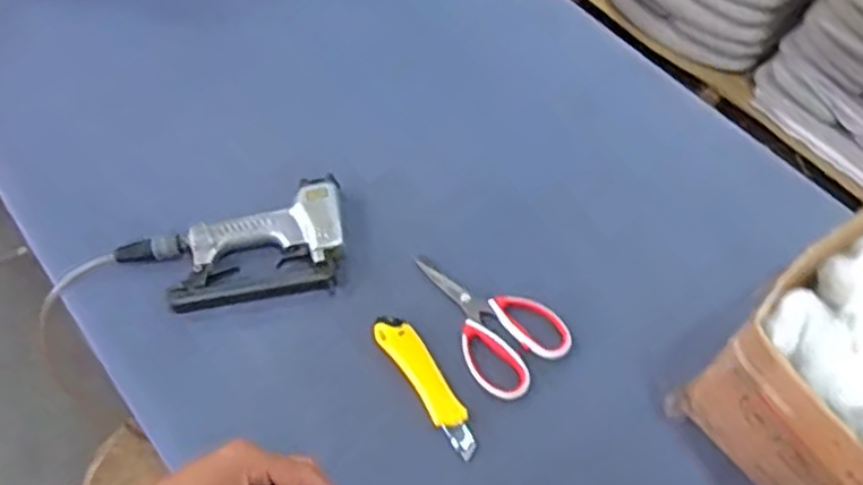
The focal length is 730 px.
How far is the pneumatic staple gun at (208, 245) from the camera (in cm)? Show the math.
Edges: (117, 261), (338, 181)
Physical span across the view ≈ 26.2 cm
Span in the image = √((338 - 117)² + (261 - 181)²) = 235 px
Depth = focal length × physical span / span in the image = 730 × 26.2 / 235 = 81.4 cm
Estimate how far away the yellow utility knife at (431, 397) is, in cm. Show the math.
Edges: (379, 317), (475, 451)
Physical span across the view ≈ 17.0 cm
Span in the image = √((475 - 379)² + (451 - 317)²) = 165 px
Depth = focal length × physical span / span in the image = 730 × 17.0 / 165 = 75.2 cm
